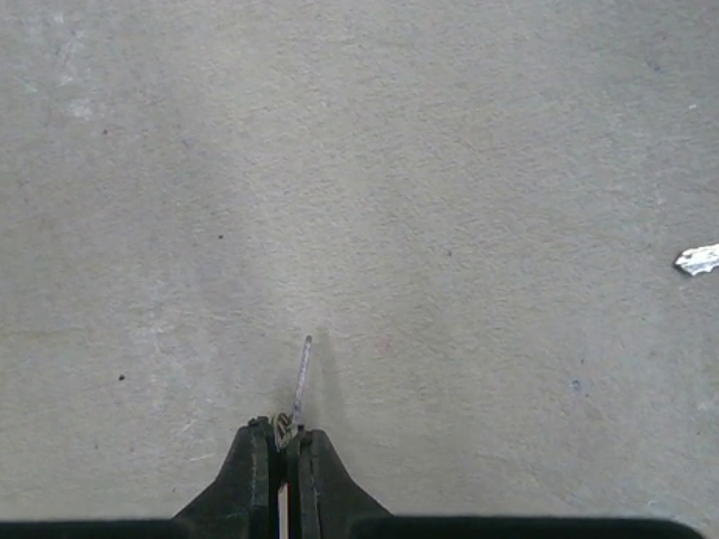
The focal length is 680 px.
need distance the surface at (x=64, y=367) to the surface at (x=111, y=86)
7.0cm.

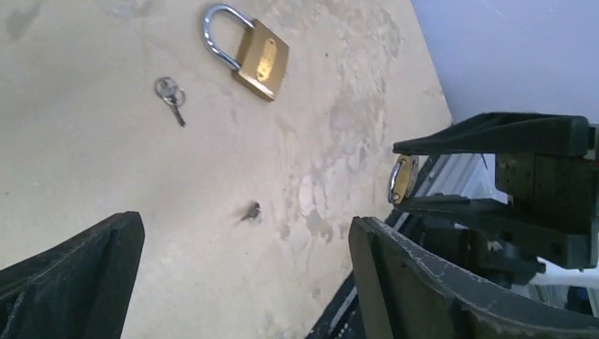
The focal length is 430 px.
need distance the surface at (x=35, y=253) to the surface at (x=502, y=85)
71.5cm.

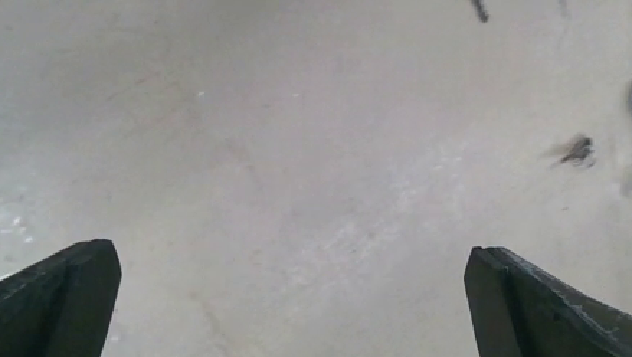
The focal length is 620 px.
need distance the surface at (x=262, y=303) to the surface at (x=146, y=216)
7.8cm.

